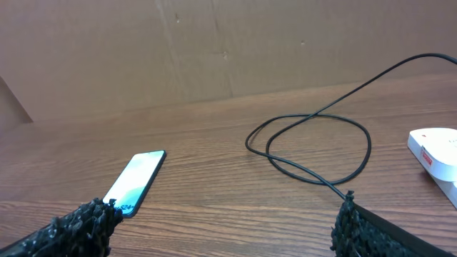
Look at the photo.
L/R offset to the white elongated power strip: 0.238 meters to the right
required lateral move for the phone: left
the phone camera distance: 0.400 meters
